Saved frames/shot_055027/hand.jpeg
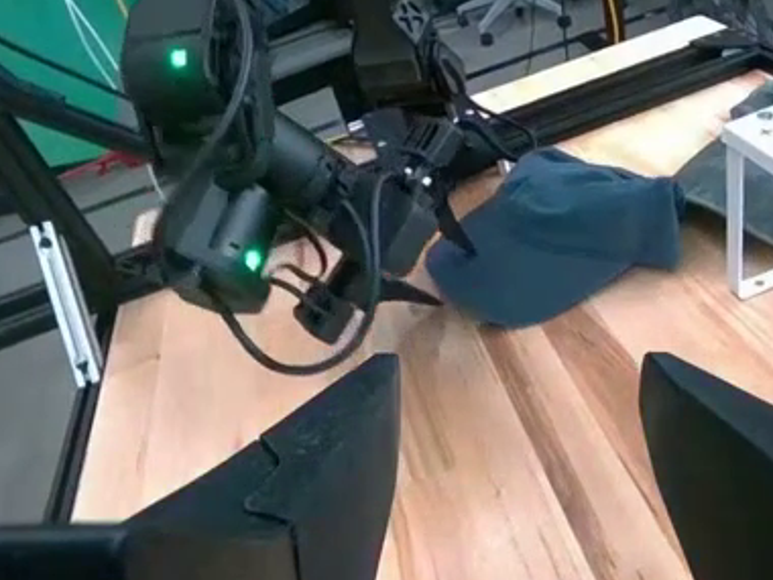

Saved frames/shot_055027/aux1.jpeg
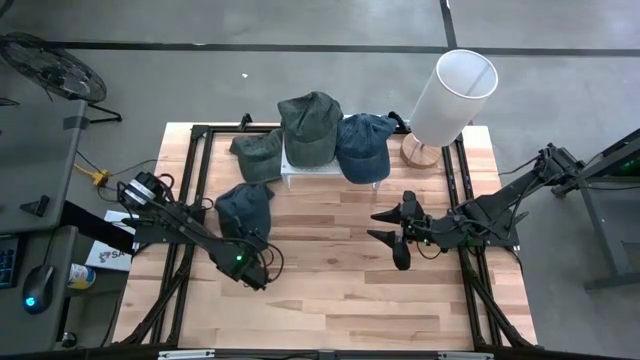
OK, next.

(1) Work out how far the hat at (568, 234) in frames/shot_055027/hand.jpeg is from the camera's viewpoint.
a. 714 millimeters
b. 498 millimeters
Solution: b.
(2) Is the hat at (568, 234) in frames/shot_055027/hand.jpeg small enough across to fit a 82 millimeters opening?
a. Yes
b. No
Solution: b.
